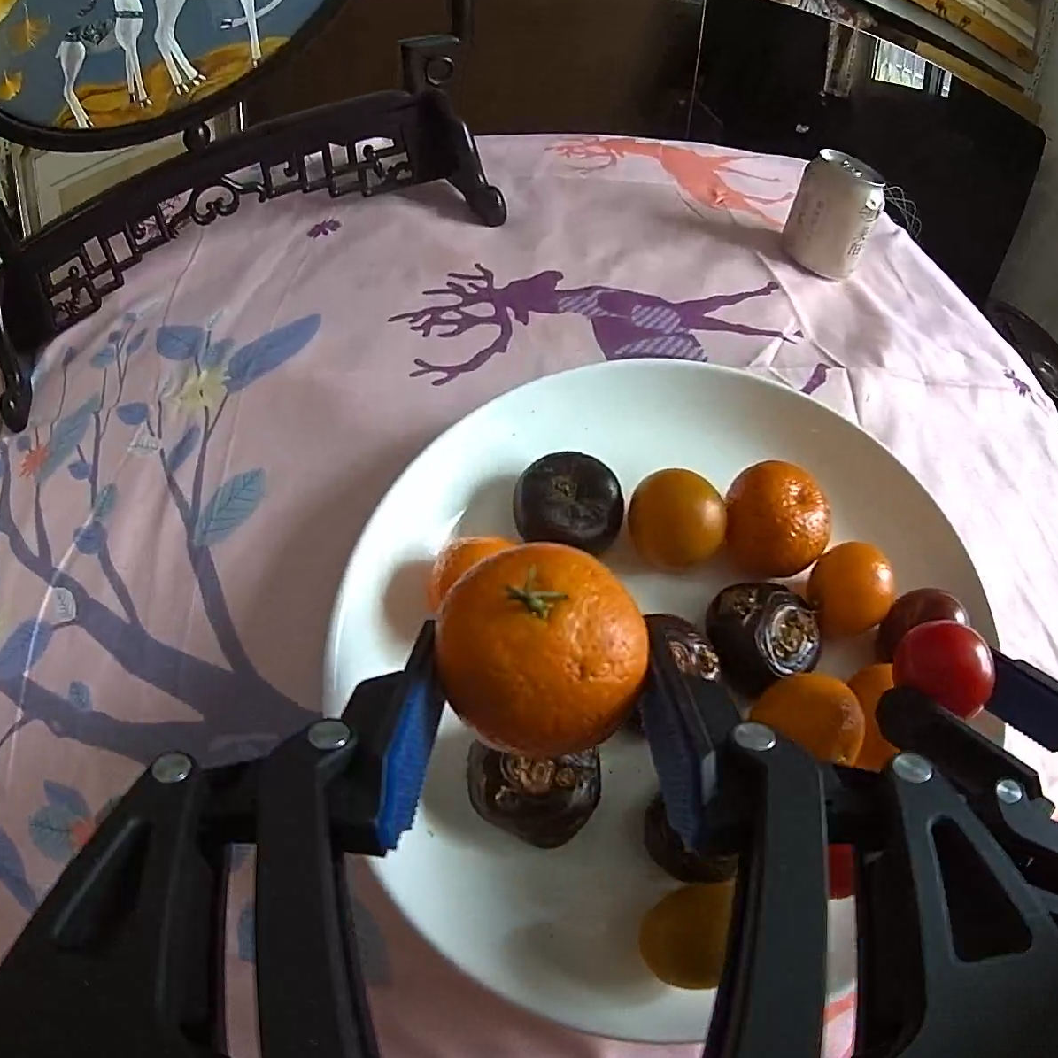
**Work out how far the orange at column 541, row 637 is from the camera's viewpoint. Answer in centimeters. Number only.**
9.3

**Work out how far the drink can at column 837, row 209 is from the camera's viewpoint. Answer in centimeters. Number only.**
30.0

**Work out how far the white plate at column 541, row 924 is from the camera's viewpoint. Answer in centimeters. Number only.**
12.7

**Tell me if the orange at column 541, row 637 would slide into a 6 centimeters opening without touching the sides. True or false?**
true

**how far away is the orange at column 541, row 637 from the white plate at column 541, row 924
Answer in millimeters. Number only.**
111

